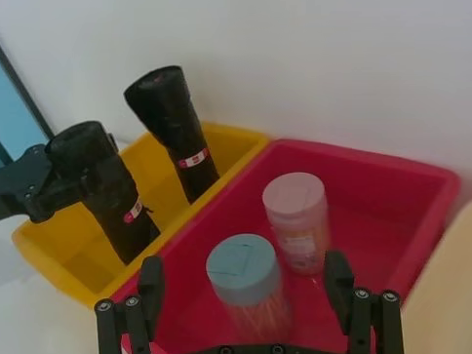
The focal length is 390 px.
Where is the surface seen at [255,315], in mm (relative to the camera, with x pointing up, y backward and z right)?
(-97, -267, 14)

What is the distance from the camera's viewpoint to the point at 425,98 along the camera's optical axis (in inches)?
11.35

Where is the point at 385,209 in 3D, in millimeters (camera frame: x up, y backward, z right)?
(-30, -352, 136)

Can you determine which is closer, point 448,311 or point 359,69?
point 448,311

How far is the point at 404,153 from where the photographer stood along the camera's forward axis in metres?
0.328

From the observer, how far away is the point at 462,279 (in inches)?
10.92

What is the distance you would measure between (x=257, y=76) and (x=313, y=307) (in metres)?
0.221

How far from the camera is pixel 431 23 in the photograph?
0.836 ft

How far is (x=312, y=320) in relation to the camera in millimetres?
305

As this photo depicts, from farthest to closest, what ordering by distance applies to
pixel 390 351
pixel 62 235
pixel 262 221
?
pixel 62 235 > pixel 262 221 > pixel 390 351

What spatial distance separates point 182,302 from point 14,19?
59.3 centimetres

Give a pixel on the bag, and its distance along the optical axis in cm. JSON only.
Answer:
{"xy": [105, 189], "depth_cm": 31.9}

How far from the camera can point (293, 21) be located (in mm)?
317

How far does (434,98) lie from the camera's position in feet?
0.932

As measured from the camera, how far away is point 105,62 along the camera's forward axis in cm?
54.4

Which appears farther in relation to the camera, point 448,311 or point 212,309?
point 212,309

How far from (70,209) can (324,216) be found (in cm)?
28.9

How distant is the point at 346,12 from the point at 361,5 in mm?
14
